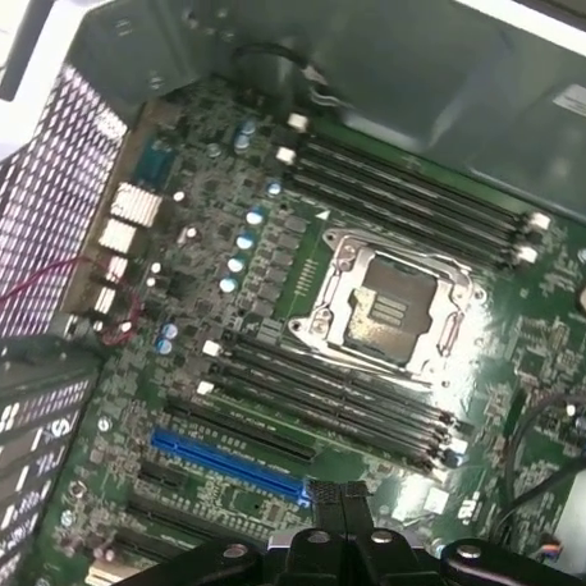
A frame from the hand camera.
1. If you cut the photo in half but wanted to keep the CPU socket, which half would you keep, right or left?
Right
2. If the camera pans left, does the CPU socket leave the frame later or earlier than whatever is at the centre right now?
Earlier
